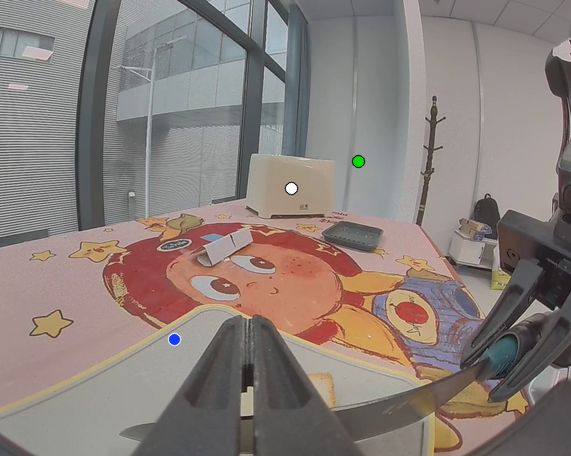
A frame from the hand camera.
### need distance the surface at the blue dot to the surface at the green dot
282.0 cm

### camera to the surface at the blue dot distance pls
15.4 cm

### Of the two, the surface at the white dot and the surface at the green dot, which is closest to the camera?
The surface at the white dot

